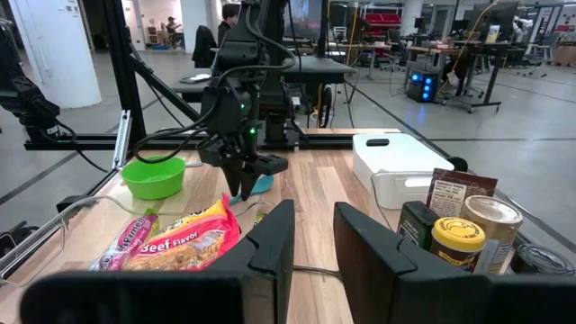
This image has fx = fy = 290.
Which direction along the image's vertical axis must the gripper shift to point at the ramen packet @ x=199, y=238?
Answer: Down.
In the wrist camera image, what side-to-side and up-down translation aligns the tool tip with the yellow-lidded jar @ x=459, y=235 (cm)? A rough figure will do.
Answer: 17 cm right, 12 cm down.
Along the approach vector, what's the offset from the TCP to the yellow-lidded jar @ x=459, y=235 (cm)? A rough figure will do.
Answer: 16 cm.
In gripper-forward terms, how far away is the ramen packet @ x=199, y=238 from the tips (cm)? A rough figure will do.
Answer: 14 cm.
